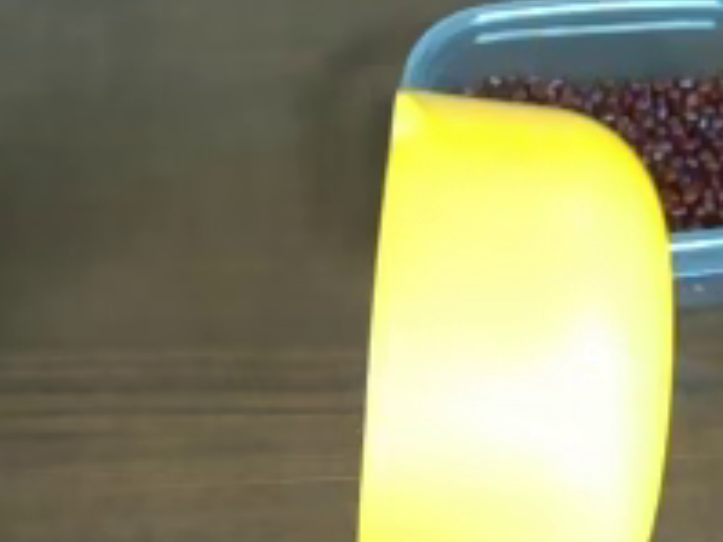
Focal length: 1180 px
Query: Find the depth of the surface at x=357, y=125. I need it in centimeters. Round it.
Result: Estimated at 52 cm.
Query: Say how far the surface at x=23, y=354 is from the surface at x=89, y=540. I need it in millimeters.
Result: Just about 82 mm.
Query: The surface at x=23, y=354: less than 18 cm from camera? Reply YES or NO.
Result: NO.
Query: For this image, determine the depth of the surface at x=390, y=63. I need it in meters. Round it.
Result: Roughly 0.54 m from the viewpoint.
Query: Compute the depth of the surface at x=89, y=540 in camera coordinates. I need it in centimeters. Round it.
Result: Roughly 42 cm.
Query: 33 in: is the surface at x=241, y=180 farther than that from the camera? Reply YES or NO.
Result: NO.
